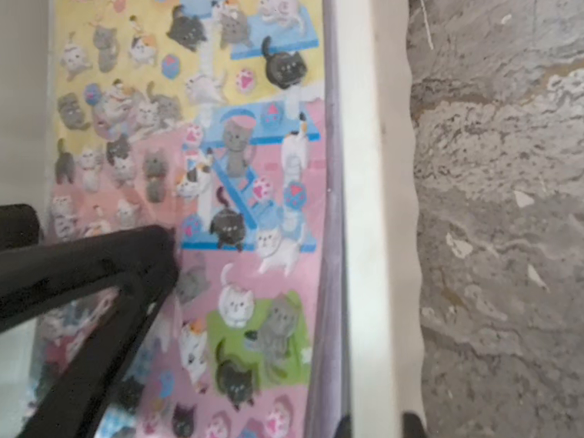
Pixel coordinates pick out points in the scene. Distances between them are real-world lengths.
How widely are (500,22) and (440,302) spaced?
0.229ft

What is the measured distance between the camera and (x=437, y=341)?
5.13 inches

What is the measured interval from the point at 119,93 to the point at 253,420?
0.091 meters

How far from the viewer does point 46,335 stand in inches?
6.54

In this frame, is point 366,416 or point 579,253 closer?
point 366,416

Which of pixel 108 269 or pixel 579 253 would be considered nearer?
pixel 579 253

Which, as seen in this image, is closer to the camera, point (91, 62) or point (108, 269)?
point (108, 269)

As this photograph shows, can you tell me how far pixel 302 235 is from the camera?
0.405 feet

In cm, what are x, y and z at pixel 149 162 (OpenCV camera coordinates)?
(-3.7, -1.5, 14.9)

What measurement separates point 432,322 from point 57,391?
0.084 m

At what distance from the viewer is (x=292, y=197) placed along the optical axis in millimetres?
125

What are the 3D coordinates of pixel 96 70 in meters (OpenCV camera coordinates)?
(-0.056, -0.042, 0.162)

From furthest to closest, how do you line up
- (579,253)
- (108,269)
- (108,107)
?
(108,107), (108,269), (579,253)

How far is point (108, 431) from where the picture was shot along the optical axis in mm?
153

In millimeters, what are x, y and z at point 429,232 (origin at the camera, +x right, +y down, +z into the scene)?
(37, 3, 134)

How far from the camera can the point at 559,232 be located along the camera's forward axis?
0.115 meters

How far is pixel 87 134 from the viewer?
0.163m

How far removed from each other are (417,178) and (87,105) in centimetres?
9.9

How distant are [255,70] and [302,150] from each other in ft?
0.078

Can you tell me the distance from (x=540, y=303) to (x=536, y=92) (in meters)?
0.048

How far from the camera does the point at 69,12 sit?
0.167 meters

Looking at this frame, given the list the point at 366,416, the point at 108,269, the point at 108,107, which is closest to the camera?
the point at 366,416

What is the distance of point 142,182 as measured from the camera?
150 millimetres
